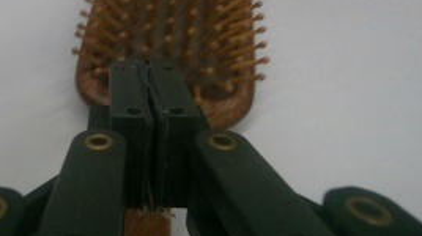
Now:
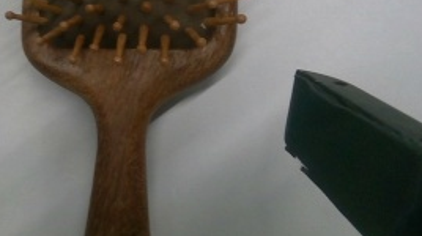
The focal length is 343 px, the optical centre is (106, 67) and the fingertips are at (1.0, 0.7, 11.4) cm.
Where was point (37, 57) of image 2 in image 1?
[87, 91]
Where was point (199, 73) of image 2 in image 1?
[223, 120]
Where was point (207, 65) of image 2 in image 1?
[230, 115]
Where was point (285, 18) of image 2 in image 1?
[293, 94]
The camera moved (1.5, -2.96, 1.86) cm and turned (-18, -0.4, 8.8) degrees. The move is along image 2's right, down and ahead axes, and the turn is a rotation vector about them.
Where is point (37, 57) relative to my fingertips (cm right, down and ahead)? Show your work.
Same point in image 1: (87, 91)
Lens distortion: small
With the camera's turn undone = (87, 91) rotated by (18, 0.4, -8.8) degrees = (84, -15)
Disparity in y = -15 − 57 = -72 px
Pixels from centre = -15 − 67 = -82 px
Depth = (focal length × move down − pixels from centre × move ahead) / disparity = (343 × (-2.96) − (-82) × 1.86) / (-72) = (-1015.28 − (-152.52)) / (-72) = -862.76 / (-72) = 12.0 cm
Right of the camera = (x − centre x) × depth / focal length = (37 − 106) × 12.0 / 343 = -2.4 cm
Down from the camera = (y − centre y) × depth / focal length = (57 − 67) × 12.0 / 343 = -0.3 cm
Offset = (right, down, depth) − fingertips = (-2.4, -0.3, 12.0) − (1.0, 0.7, 11.4) = (-3.4, -1.0, 0.6) cm
Would the fingertips close on that exact spot? maybe
